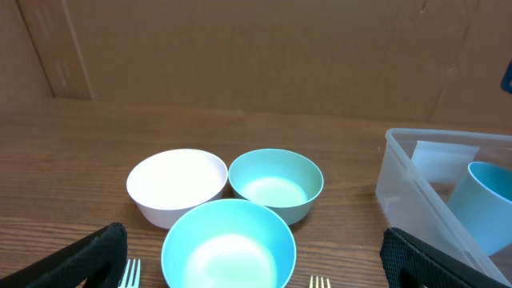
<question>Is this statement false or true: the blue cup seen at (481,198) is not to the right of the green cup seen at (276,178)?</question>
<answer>false</answer>
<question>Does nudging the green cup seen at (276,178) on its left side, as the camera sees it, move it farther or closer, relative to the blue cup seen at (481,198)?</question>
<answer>closer</answer>
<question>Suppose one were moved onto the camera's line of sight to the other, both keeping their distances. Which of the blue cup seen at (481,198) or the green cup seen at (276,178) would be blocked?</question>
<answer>the green cup</answer>
